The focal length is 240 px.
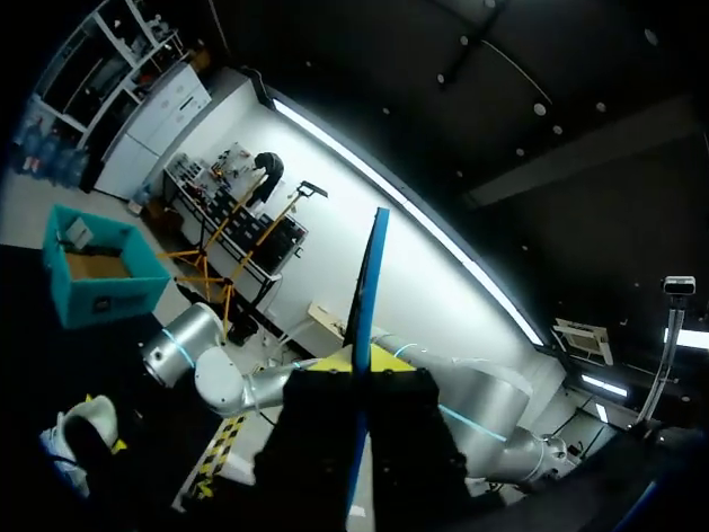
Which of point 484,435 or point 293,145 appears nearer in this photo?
point 484,435

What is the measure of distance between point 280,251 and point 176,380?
239.0 centimetres

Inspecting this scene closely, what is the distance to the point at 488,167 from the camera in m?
2.274

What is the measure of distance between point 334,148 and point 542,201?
2.687 metres

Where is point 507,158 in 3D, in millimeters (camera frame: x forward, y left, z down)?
(1909, -1592, -1117)

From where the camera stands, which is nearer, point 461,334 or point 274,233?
point 274,233

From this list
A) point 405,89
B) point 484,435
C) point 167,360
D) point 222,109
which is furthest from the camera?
point 222,109

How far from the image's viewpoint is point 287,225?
2.707 m

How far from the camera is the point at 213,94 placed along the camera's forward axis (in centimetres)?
230.7

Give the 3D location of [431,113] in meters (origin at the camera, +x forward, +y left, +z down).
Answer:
(2.206, -0.869, -1.743)

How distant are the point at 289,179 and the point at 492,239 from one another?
2990mm

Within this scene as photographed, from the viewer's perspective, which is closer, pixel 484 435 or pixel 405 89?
pixel 484 435

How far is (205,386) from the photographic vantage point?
32.3 cm

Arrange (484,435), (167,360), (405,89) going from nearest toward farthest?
(484,435) < (167,360) < (405,89)

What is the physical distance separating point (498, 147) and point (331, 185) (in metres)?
2.148

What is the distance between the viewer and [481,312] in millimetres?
3340

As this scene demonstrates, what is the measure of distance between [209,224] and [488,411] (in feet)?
11.163

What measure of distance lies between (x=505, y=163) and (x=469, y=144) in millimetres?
509

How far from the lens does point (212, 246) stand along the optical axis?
9.459 ft

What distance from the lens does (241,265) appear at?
2359 mm

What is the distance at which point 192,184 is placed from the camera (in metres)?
2.620

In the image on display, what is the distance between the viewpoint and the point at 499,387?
0.220m

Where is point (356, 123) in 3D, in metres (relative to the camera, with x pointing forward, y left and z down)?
(2.785, -0.023, -1.914)
